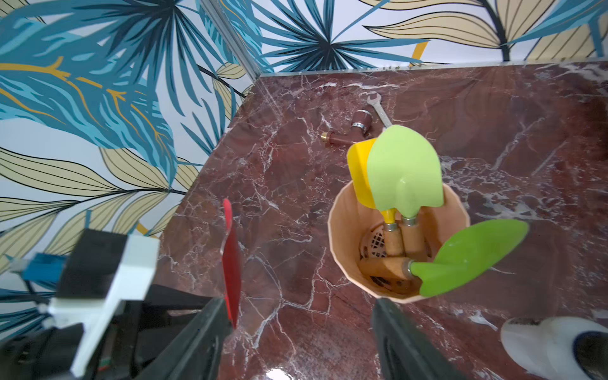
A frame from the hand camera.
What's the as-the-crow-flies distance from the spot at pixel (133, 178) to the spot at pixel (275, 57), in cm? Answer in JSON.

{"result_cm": 51.4}

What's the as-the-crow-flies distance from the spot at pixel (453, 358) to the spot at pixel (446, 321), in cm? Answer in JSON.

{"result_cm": 3.6}

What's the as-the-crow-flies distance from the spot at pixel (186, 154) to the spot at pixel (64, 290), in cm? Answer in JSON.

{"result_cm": 58.1}

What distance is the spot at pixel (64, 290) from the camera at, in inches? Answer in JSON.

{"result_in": 5.0}

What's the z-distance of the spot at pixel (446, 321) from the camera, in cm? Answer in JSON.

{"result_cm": 26.7}

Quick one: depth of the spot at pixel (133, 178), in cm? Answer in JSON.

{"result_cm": 55.3}

